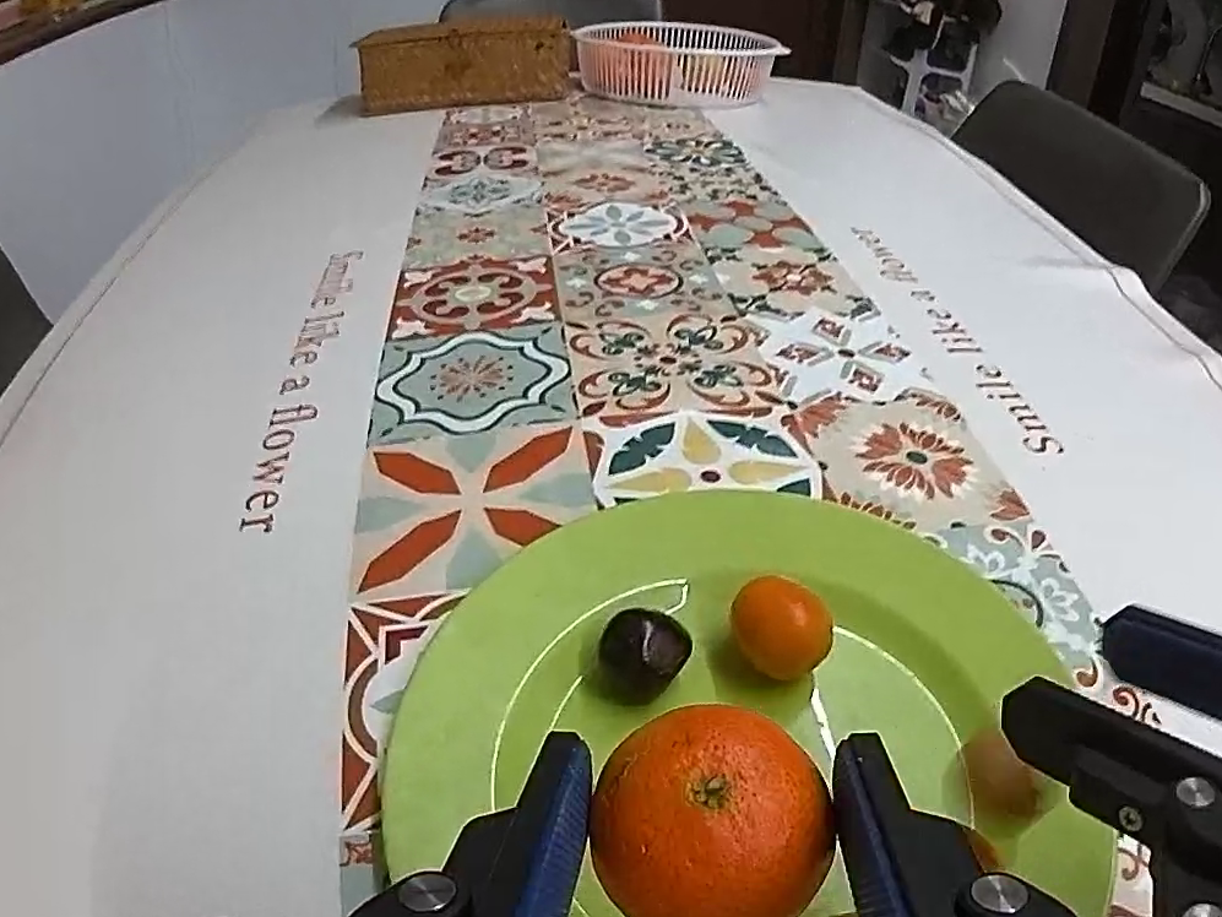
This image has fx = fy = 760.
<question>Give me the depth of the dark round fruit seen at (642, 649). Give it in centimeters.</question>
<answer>22 centimeters</answer>
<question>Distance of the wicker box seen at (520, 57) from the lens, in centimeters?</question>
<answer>71 centimeters</answer>
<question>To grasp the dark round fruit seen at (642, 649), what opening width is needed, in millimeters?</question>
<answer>26 millimeters</answer>
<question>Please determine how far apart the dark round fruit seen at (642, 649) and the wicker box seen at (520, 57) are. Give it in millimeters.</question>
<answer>806 millimeters</answer>
